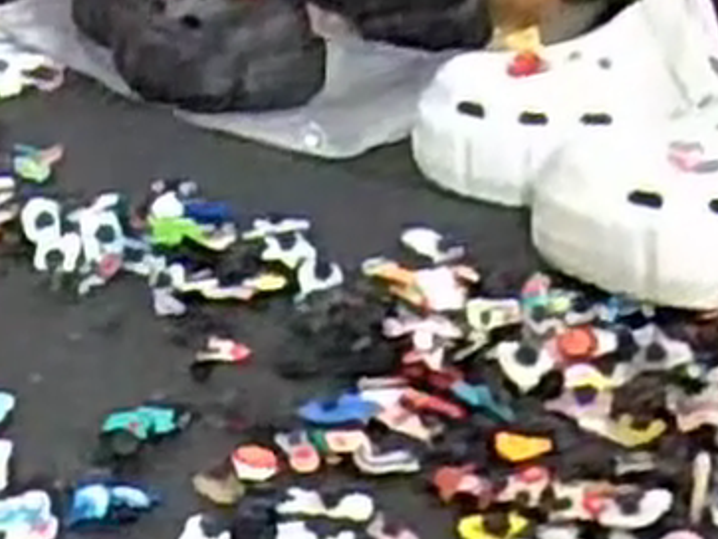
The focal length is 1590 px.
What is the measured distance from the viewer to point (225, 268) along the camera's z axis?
0.86m

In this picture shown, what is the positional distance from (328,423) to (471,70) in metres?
0.34

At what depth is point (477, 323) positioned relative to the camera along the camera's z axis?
0.83 meters

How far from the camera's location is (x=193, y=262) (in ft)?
2.85

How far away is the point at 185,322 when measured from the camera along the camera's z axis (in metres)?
0.82

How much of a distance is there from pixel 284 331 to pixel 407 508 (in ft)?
0.52

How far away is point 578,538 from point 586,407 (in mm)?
118

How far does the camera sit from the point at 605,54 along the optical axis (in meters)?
0.98

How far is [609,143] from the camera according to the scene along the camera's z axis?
2.920ft

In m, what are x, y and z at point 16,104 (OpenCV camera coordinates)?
(-0.232, -0.113, 1.073)

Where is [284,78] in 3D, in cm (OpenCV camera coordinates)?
(-5.1, -12.8, 108.7)

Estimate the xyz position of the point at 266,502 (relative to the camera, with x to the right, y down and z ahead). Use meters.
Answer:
(-0.039, 0.099, 0.673)

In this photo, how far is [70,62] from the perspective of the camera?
116.7cm

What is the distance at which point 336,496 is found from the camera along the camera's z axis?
2.229ft

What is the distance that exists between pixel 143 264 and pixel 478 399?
22.1 cm

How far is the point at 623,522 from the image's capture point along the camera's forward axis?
0.67 metres
